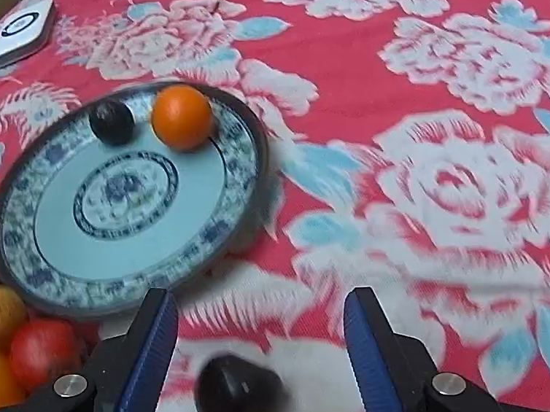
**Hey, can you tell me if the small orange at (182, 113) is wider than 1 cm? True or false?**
True.

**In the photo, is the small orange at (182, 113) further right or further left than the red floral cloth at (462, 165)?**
Left.

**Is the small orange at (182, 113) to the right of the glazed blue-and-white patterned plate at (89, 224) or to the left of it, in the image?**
Right.

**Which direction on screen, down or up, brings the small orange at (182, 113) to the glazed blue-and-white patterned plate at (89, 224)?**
Down.

